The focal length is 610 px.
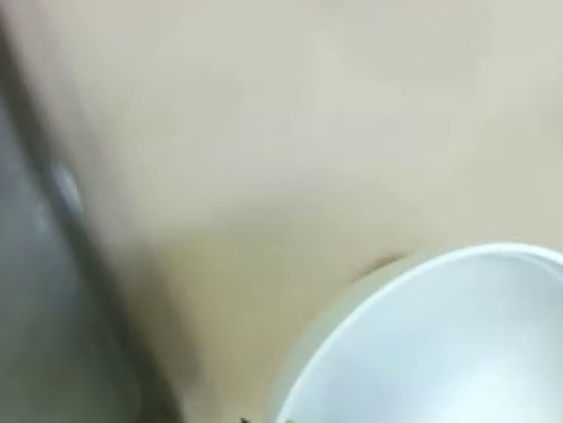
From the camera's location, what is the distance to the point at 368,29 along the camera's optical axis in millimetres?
300

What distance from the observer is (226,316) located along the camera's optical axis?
30.4 cm

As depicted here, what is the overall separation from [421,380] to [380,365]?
0.013 metres

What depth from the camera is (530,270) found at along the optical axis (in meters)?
0.149

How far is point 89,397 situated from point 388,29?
9.67 inches

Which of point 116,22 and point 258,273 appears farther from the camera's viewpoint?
point 258,273

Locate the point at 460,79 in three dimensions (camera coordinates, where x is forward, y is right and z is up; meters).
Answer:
(0.315, 0.097, 0.071)

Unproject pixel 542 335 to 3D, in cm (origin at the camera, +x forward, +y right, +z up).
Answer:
(15.4, 7.2, -3.3)

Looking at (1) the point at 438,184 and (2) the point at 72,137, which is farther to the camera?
(1) the point at 438,184

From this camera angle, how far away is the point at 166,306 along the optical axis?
297 mm

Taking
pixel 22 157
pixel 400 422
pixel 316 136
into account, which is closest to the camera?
pixel 400 422

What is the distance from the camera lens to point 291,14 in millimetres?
291

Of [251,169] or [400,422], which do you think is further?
[251,169]

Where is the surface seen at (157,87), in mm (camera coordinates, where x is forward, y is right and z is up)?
(282, -59, 59)

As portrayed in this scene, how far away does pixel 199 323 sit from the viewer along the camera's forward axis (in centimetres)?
30.2

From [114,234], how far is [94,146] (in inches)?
1.74

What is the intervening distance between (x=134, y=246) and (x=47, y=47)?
0.106m

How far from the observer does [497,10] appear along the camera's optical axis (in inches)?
12.39

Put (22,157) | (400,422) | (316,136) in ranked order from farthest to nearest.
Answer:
1. (316,136)
2. (22,157)
3. (400,422)

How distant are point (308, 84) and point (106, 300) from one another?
146mm

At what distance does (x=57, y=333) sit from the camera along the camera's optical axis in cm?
28.4

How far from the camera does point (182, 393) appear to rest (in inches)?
11.98
